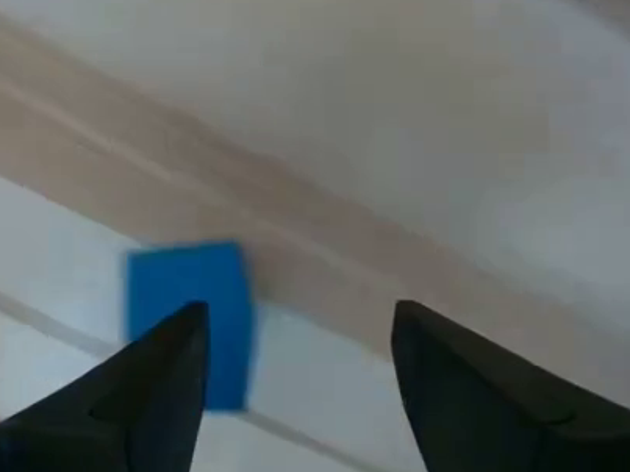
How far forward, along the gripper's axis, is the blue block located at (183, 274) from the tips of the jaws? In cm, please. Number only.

2.3

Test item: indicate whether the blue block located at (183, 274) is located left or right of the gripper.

left

